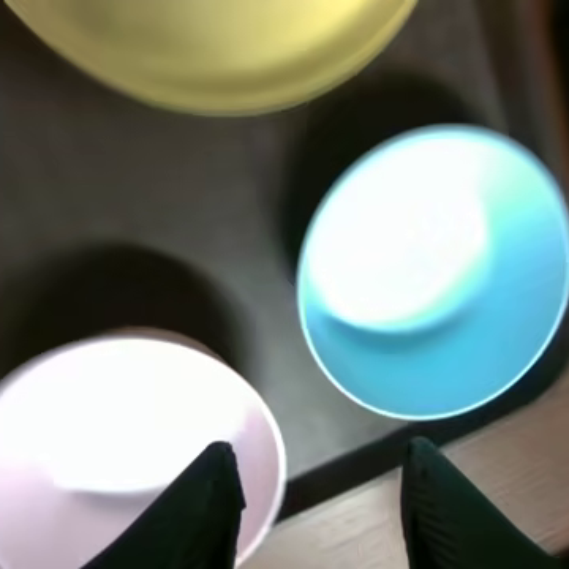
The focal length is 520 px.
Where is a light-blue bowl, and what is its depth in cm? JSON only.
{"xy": [427, 342], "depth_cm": 25.2}
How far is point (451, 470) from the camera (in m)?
0.077
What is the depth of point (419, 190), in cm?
23.0
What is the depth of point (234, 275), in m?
0.236
